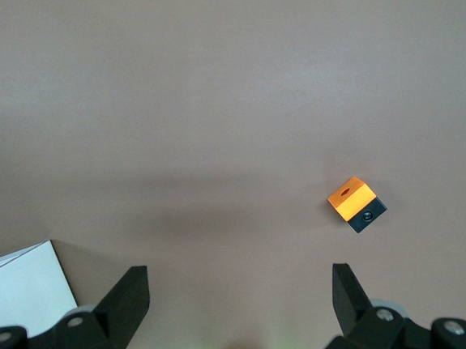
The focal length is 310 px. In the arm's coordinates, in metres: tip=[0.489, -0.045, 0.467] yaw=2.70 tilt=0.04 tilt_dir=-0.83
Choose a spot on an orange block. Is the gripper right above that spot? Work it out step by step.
Orange block: at (356, 202)
Where the gripper would land: (261, 161)
Error right in the picture ≈ 0.171 m
Error up in the picture ≈ -0.070 m
Picture right, in the arm's axes = (cos(yaw), sin(yaw)) = (cos(2.70), sin(2.70)) = (-0.904, 0.427)
Picture up, in the arm's axes = (-sin(yaw), cos(yaw)) = (-0.427, -0.904)
Move = error right × picture right + error up × picture up = 0.171 × (-0.904, 0.427) + (-0.070) × (-0.427, -0.904) = (-0.125, 0.136) m
Target = tip + move = (0.489, -0.045) + (-0.125, 0.136) = (0.364, 0.091) m
Length of the move = √((-0.125)² + 0.136²) = 0.185 m
Lined up (within 0.02 m)? 0.185 ≥ 0.02, so no
